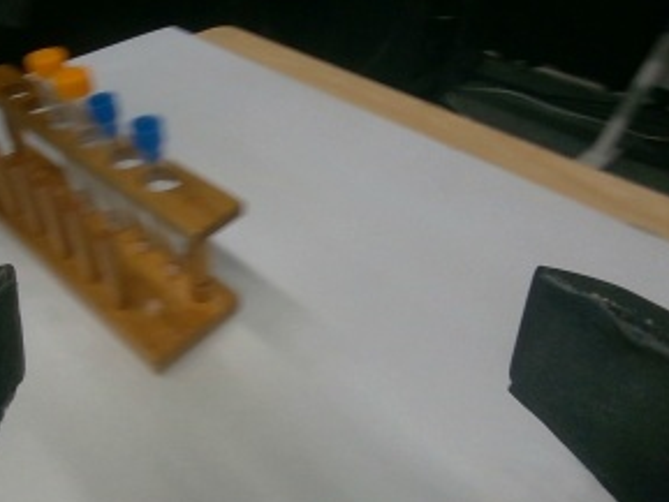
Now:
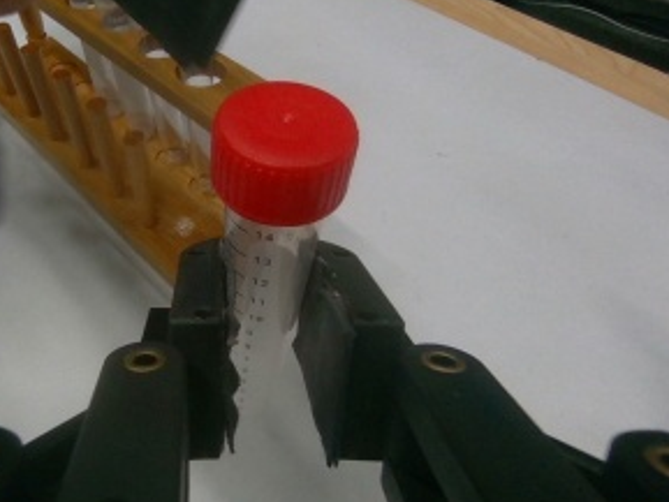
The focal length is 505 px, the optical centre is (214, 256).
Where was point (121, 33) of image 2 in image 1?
[92, 148]
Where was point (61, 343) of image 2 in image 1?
[42, 417]
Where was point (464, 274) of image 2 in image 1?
[395, 337]
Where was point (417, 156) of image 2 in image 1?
[353, 236]
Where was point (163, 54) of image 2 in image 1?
[127, 164]
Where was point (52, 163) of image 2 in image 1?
[32, 255]
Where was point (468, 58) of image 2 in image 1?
[394, 150]
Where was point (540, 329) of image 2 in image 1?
[462, 382]
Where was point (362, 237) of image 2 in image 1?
[307, 309]
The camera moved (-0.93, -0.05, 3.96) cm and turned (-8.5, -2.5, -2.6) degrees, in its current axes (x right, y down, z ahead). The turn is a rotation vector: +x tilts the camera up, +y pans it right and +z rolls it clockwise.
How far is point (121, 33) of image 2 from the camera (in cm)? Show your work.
Match in image 1: (92, 148)
Lens distortion: small
Without the rotation = (92, 148) rotated by (8.5, 2.5, 2.6) degrees = (117, 63)
Shift in y = 63 - 33 = 30 px
Pixels from centre = 63 - 256 = -193 px
Depth = (focal length · move down - pixels from centre · move ahead) / shift = (505 · (-0.05) - (-193) · 3.96) / 30 = (-25.25 - (-764.28)) / 30 = 739.03 / 30 = 24.6 cm
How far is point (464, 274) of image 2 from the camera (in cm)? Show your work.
Match in image 1: (395, 337)
Lens distortion: small
Without the rotation = (395, 337) rotated by (8.5, 2.5, 2.6) degrees = (415, 271)
Shift in x = 415 - 464 = -49 px
Pixels from centre = 415 - 214 = 201 px
Depth = (focal length · move right - pixels from centre · move ahead) / shift = (505 · (-0.93) - 201 · 3.96) / (-49) = (-469.65 - 795.96) / (-49) = -1265.61 / (-49) = 25.8 cm
